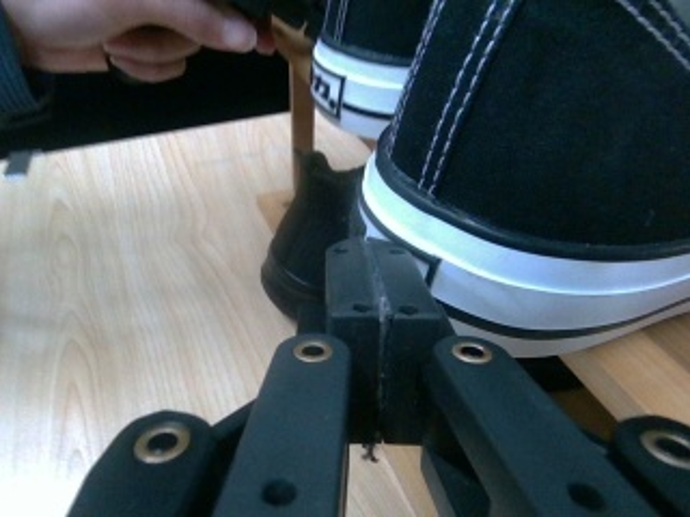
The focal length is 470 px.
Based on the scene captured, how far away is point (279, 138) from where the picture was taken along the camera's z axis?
1.824ft

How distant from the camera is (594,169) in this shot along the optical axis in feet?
0.418

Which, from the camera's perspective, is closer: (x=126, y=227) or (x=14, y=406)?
(x=14, y=406)

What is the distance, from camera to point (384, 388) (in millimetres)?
85

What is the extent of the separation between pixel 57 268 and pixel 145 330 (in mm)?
111

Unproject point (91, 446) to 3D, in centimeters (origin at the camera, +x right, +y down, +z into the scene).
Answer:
(-15.9, 11.8, 28.2)

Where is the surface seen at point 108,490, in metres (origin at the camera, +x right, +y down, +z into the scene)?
(-0.026, 0.026, 0.050)

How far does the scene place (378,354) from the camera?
8.5 centimetres

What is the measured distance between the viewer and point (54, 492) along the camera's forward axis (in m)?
0.261

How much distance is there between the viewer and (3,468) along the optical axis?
0.877 feet

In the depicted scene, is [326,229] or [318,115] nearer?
[326,229]

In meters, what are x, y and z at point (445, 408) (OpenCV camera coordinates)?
(0.015, 0.022, 0.071)

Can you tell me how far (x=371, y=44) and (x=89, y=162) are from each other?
1.426ft

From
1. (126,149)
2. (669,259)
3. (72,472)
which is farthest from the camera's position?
(126,149)

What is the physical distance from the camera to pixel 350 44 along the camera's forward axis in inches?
7.01

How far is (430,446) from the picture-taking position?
82 millimetres

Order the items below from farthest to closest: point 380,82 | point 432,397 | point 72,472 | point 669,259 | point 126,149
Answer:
1. point 126,149
2. point 72,472
3. point 380,82
4. point 669,259
5. point 432,397

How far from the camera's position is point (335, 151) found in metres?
0.540

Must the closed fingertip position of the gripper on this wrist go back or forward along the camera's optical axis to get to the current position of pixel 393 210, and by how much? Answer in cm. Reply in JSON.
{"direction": "forward", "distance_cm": 4.0}

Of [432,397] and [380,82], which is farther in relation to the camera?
[380,82]

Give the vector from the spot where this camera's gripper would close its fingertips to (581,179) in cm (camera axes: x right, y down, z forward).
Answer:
(6.1, -3.0, 1.7)

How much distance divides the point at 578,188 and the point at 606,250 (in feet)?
0.068

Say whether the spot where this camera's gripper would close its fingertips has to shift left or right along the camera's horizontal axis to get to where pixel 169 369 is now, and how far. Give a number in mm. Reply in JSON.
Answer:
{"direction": "left", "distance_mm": 127}

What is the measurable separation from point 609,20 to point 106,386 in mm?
334

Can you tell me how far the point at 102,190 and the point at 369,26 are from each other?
390 mm

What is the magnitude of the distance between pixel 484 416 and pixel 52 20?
10.69 inches

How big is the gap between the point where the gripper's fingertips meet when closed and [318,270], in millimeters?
208
